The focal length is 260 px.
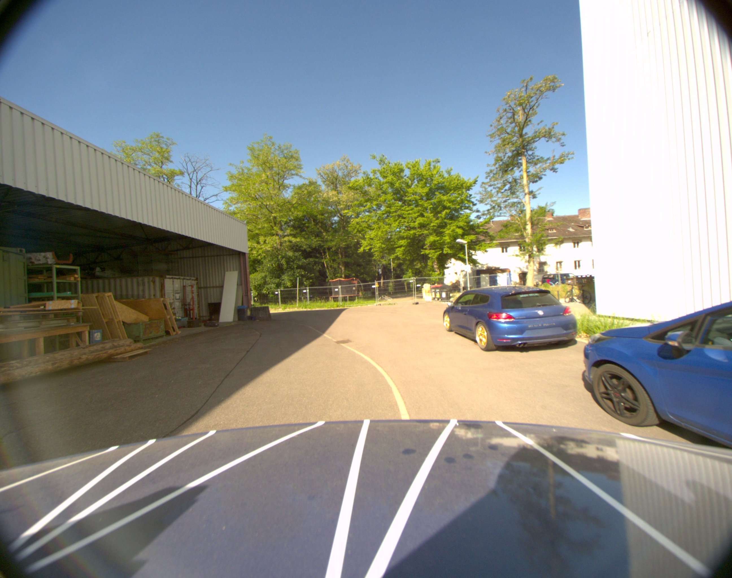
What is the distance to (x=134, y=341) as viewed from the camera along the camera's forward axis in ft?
27.4

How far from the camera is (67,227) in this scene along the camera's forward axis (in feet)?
36.4

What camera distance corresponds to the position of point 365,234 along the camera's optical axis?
2756 centimetres

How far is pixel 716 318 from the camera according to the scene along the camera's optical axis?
1842mm

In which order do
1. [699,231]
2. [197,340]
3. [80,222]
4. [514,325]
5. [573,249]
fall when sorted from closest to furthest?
1. [514,325]
2. [699,231]
3. [197,340]
4. [80,222]
5. [573,249]

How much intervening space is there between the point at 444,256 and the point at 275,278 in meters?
19.5

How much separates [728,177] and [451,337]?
6273 mm

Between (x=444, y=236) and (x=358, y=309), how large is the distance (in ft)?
33.1

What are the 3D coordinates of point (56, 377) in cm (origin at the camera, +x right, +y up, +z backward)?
(-588, -162, -486)

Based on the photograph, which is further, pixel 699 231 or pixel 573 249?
pixel 573 249

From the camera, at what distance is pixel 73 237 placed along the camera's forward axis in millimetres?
12246

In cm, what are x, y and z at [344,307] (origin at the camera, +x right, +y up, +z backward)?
(-202, -141, -2262)

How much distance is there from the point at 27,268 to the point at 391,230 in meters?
21.0

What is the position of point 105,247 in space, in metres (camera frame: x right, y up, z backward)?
(-15.28, 2.62, -15.00)

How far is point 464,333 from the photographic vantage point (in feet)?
22.1

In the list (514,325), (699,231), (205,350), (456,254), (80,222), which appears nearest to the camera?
(514,325)

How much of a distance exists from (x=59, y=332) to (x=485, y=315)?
33.1 feet

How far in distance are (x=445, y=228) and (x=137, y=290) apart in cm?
2291

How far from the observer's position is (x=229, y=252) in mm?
15010

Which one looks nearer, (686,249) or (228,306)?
(686,249)

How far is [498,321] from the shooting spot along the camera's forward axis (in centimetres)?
516

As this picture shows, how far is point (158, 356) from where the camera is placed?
706 cm

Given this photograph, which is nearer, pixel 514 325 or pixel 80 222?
pixel 514 325
